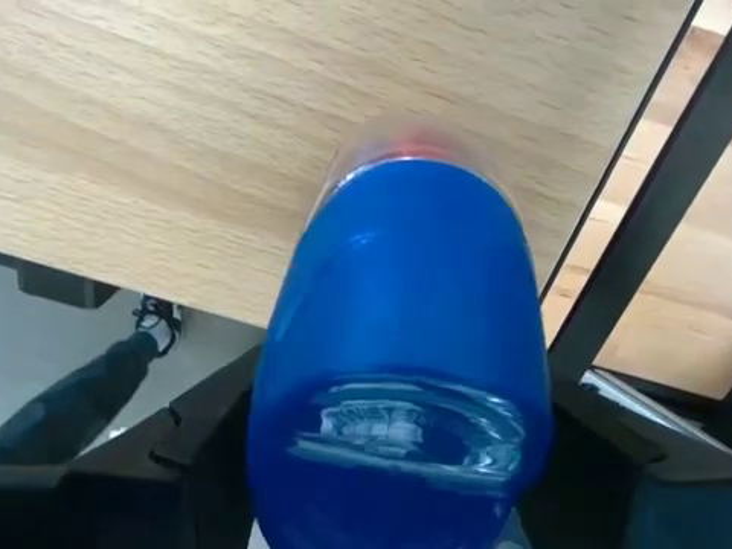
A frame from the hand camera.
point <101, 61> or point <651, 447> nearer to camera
point <651, 447>

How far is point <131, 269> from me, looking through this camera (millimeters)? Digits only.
148

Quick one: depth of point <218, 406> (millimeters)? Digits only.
73

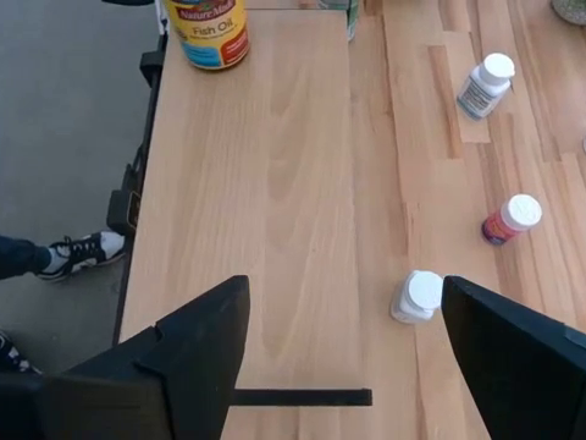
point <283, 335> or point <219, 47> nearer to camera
point <283, 335>

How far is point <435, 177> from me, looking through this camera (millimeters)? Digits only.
530

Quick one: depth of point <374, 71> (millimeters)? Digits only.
595

